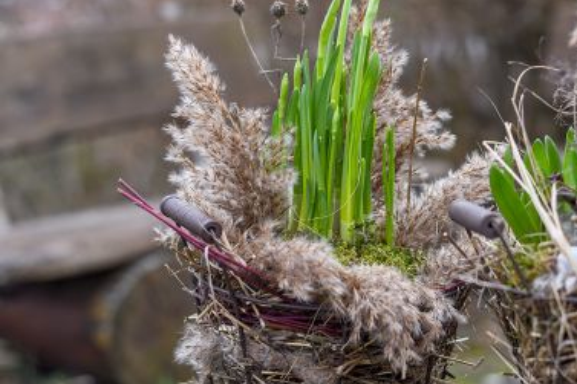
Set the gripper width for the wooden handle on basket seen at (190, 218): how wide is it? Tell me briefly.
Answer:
Around 1.5 centimeters across.
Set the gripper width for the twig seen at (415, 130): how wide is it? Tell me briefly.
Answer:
Around 0.3 centimeters across.
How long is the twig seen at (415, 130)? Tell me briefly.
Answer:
around 10.8 centimeters
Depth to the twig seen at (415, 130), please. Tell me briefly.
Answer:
122.0 centimeters, roughly.
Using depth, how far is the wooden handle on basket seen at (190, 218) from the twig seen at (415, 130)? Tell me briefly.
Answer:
Just about 19.1 centimeters.
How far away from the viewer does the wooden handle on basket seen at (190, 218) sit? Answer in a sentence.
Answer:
That's 112.3 centimeters.
